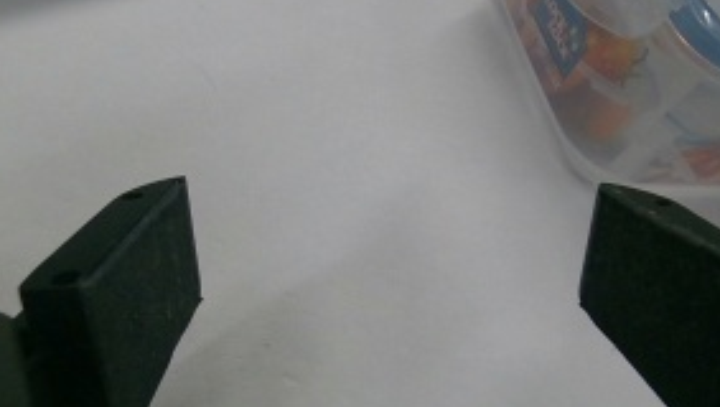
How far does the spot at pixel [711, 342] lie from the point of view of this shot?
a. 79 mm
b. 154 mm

a

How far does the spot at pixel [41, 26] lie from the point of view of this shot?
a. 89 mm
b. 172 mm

b

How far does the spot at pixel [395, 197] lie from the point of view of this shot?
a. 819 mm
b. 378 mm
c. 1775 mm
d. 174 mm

d

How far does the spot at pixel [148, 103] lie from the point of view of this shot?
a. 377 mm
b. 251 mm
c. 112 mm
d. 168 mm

d

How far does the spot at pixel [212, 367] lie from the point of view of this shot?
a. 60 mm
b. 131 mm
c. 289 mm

b

